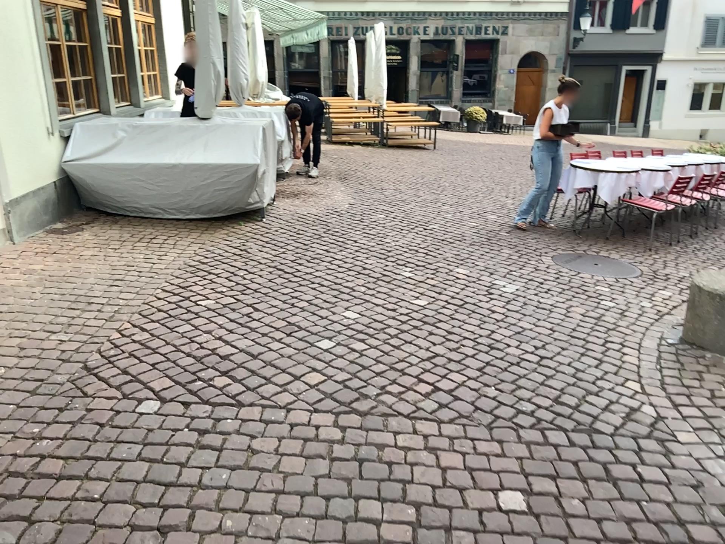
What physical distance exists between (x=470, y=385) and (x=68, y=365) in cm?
199

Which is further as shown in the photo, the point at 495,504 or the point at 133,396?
the point at 133,396

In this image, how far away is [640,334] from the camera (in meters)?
3.88

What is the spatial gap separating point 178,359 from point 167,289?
1100 millimetres

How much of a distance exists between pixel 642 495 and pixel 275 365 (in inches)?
68.3

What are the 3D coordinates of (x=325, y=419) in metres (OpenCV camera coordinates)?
(-0.13, 0.63, 2.61)

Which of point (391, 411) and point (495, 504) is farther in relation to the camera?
point (391, 411)

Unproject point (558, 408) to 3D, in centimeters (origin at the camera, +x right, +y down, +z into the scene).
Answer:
(95, 64, 284)

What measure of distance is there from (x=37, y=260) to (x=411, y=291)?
9.32ft

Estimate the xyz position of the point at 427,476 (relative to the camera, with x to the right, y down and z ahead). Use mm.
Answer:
(266, 761, 2258)

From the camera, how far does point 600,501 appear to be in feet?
7.16

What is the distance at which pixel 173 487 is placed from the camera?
211 cm

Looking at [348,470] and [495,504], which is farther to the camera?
[348,470]

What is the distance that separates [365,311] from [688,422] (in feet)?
6.16

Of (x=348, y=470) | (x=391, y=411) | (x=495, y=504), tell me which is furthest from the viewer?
(x=391, y=411)

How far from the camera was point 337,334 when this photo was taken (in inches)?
137

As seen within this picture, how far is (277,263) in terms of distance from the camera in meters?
4.74

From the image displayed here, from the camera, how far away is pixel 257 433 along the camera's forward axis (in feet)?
8.10

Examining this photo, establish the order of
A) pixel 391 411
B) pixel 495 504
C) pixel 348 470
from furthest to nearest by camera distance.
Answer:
pixel 391 411 → pixel 348 470 → pixel 495 504

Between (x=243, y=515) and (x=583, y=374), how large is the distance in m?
2.04

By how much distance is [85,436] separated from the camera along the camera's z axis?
2400mm

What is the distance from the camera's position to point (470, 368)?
3176mm

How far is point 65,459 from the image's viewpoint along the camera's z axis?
2258mm
